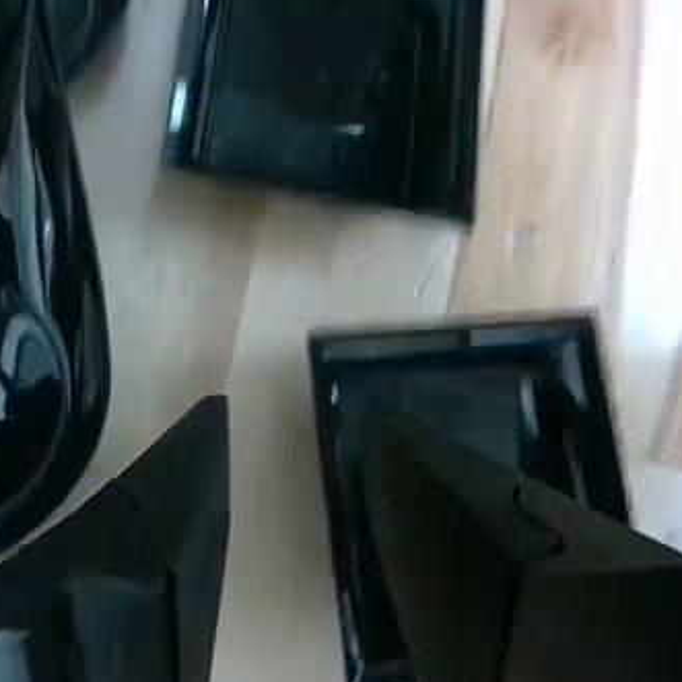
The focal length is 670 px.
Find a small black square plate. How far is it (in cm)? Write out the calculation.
Position in the image: (324, 93)
Endpoints: (180, 52), (476, 93)
Apparent size = √((476 − 180)² + (93 − 52)²) = 299 px
Real size ≈ 6.2 cm
Distance = focal length × real size / apparent size = 670 × 6.2 / 299 = 13.9 cm
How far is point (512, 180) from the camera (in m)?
0.15
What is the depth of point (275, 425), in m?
0.13
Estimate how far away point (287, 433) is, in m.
0.13
